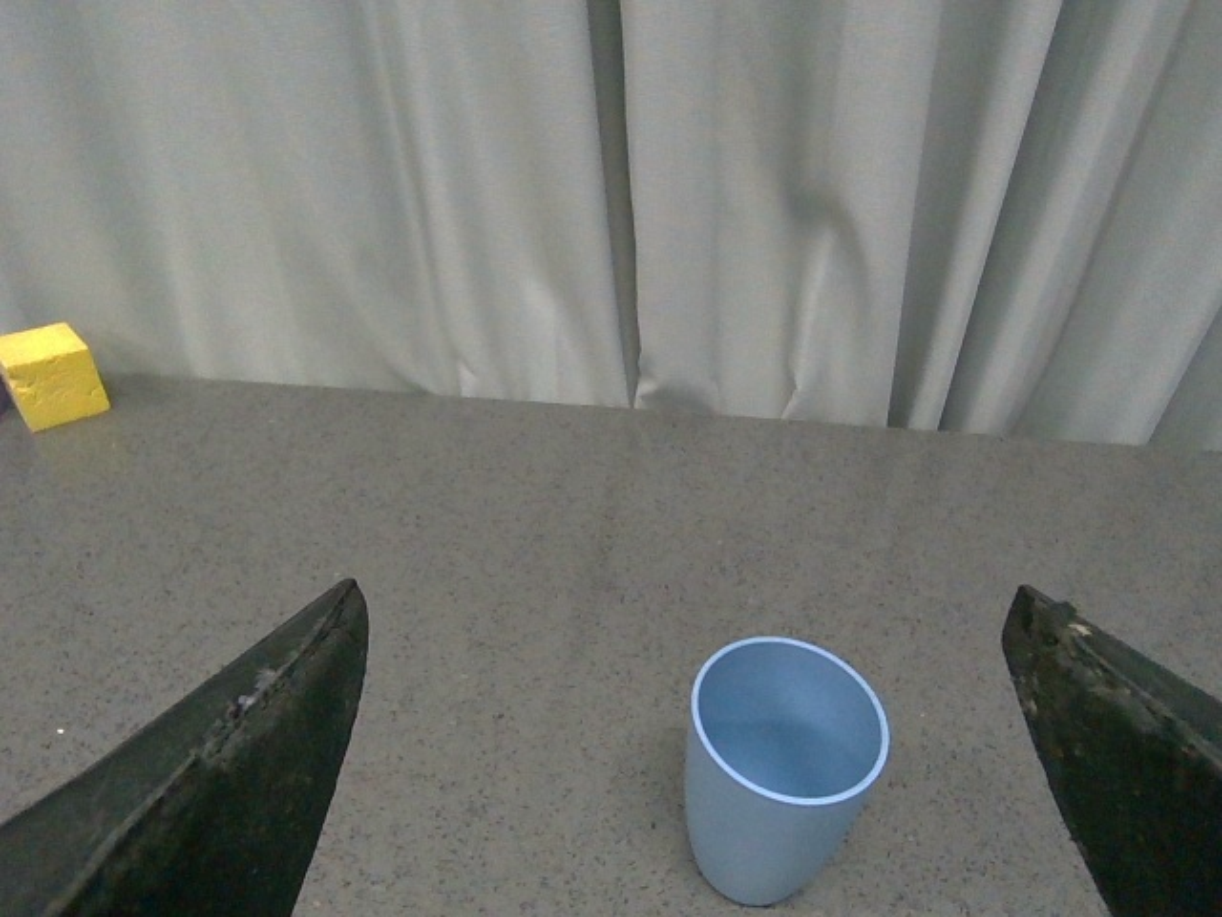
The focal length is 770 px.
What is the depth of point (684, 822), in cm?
36.5
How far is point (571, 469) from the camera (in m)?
0.628
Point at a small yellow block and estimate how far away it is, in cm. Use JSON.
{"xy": [50, 375], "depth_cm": 61.0}
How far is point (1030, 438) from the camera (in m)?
0.727
